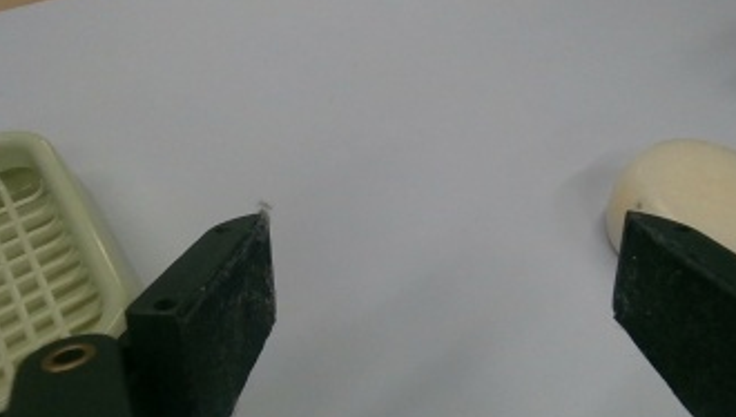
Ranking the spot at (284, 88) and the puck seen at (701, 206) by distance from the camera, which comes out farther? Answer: spot at (284, 88)
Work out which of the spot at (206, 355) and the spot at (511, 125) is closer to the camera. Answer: spot at (206, 355)
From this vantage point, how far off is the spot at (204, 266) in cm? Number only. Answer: 7.9
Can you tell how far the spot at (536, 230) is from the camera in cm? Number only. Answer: 21.5
